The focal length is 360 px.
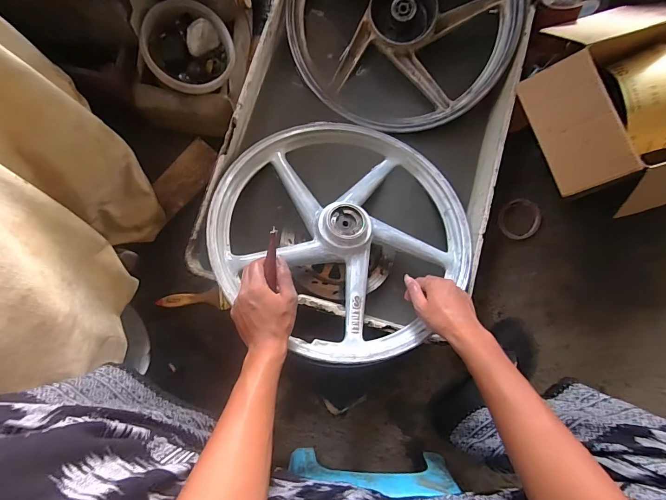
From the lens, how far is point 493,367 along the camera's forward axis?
42.0cm

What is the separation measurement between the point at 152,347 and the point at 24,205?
1.009 ft

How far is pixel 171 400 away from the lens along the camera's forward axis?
0.509m

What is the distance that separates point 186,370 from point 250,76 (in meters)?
0.533

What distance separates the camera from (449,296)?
50.0 cm

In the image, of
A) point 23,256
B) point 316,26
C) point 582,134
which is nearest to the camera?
point 23,256

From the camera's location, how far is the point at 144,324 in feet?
2.088

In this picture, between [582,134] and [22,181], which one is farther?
[582,134]

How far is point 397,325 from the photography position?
604 mm

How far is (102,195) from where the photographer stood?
1.875ft

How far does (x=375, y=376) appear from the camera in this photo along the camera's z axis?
0.702m

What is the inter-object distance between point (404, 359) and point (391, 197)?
0.325m

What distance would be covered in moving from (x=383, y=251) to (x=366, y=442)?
0.361 m

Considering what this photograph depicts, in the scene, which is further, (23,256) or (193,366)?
(193,366)

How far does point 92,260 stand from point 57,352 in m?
0.150

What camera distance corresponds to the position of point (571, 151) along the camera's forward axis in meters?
0.617

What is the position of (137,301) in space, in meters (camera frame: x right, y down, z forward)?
(-0.358, 0.095, 0.651)

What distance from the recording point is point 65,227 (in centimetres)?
47.0

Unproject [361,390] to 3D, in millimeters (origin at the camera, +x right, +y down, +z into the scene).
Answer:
(54, 271, 689)

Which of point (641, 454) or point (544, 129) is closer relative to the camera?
point (641, 454)

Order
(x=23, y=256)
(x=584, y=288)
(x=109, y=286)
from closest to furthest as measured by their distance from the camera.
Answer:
(x=23, y=256)
(x=109, y=286)
(x=584, y=288)

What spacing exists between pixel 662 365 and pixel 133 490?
929mm

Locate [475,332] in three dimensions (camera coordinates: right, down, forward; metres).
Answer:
(0.183, 0.106, 0.456)
